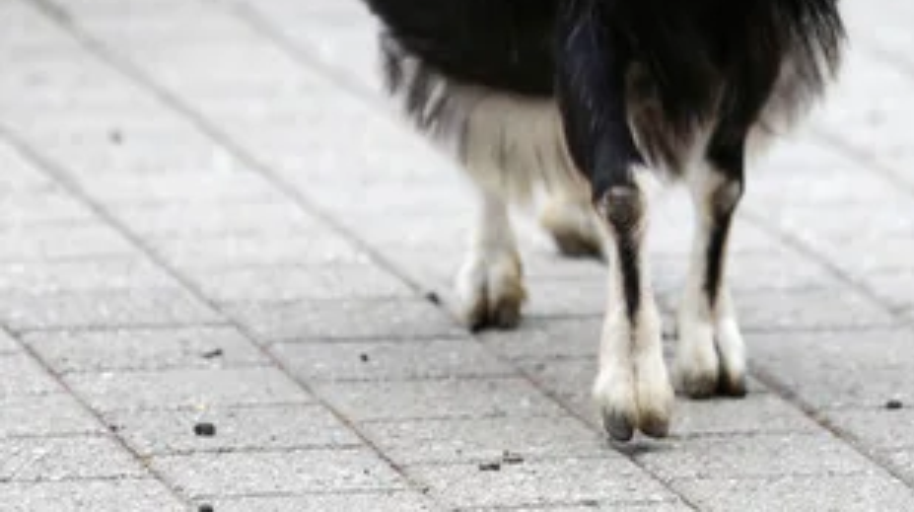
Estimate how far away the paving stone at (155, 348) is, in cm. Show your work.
Opposite edges: (38, 352), (250, 345)
Physical size: about 32.7 cm
Size in pixels = sqrt((250 - 38)^2 + (352 - 345)^2) = 212 px
Focal length: about 7430 px
Depth = focal length * physical size / size in pixels = 7430 * 32.7 / 212 = 1146.0 cm
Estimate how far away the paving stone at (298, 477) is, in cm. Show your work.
Opposite edges: (162, 470), (400, 483)
Physical size: about 33.2 cm
Size in pixels = sqrt((400 - 162)^2 + (483 - 470)^2) = 238 px
Depth = focal length * physical size / size in pixels = 7430 * 33.2 / 238 = 1036.5 cm
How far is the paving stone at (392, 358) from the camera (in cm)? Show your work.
Opposite edges: (286, 361), (500, 362)
Physical size: about 33.2 cm
Size in pixels = sqrt((500 - 286)^2 + (362 - 361)^2) = 214 px
Depth = focal length * physical size / size in pixels = 7430 * 33.2 / 214 = 1152.7 cm
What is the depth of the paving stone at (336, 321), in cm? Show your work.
Opposite edges: (244, 320), (449, 317)
Physical size: about 32.8 cm
Size in pixels = sqrt((449 - 244)^2 + (320 - 317)^2) = 205 px
Depth = focal length * physical size / size in pixels = 7430 * 32.8 / 205 = 1188.8 cm
